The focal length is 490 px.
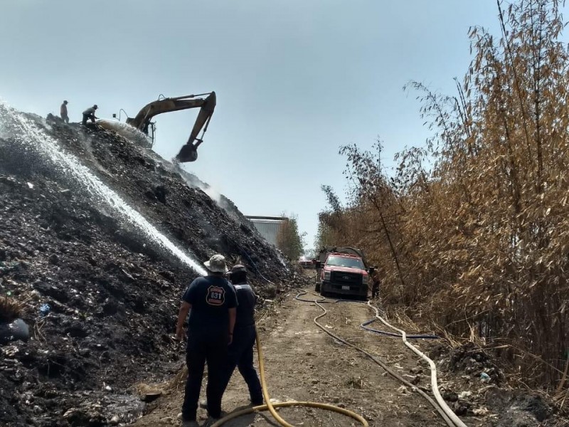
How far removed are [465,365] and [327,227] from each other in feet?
143

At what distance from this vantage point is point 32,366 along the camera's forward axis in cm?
608

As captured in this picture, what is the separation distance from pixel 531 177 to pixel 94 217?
10.2m

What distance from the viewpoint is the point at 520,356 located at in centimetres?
613

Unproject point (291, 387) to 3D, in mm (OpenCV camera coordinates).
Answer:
(97, 2249, 6371)

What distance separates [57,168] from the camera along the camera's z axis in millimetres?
14047

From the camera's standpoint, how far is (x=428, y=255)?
391 inches

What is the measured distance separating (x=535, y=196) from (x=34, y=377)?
6.23m

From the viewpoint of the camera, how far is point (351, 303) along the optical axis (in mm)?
17422

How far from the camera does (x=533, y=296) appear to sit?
5.85 m

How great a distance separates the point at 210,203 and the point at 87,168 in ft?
26.1

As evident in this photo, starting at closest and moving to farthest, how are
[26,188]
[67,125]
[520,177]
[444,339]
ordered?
1. [520,177]
2. [444,339]
3. [26,188]
4. [67,125]

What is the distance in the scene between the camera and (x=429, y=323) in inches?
409

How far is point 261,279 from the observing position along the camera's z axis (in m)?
19.3

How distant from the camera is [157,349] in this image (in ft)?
27.6

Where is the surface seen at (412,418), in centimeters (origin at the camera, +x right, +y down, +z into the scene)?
(141, 225, 542)

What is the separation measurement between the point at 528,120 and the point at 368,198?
9.67 metres

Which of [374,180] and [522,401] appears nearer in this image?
[522,401]

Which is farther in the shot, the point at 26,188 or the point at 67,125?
the point at 67,125

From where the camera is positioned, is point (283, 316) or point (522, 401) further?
point (283, 316)

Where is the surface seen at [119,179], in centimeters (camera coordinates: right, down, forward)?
(-577, -118, 1727)

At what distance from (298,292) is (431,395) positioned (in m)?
14.1

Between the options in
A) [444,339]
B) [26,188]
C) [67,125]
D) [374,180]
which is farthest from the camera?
[67,125]
